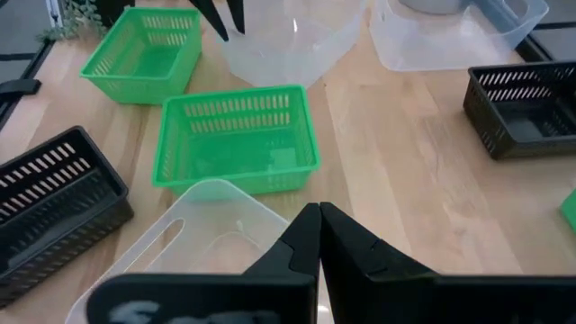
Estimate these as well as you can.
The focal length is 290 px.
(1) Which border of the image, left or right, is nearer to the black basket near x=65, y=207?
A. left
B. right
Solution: A
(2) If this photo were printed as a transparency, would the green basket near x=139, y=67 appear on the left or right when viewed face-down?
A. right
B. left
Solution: A
